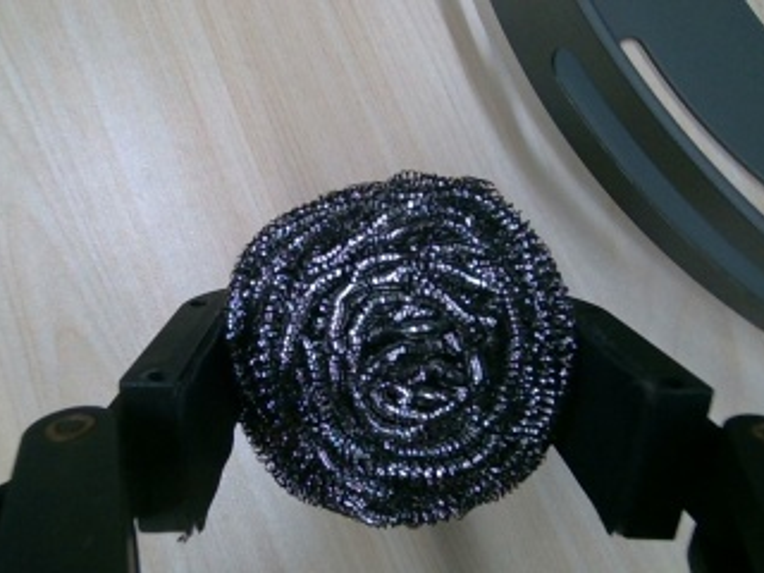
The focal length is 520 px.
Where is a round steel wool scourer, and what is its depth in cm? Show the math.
Position in the image: (402, 340)
Edges: (375, 182), (433, 521)
Apparent size = sqrt((433 - 375)**2 + (521 - 182)**2) = 344 px
Physical size ~ 4.6 cm
Distance = focal length * physical size / apparent size = 520 * 4.6 / 344 = 7.0 cm
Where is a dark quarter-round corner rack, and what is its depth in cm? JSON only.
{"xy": [755, 101], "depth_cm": 15.4}
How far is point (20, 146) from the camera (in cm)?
16.7
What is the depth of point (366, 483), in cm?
6.7
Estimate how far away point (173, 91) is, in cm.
16.5
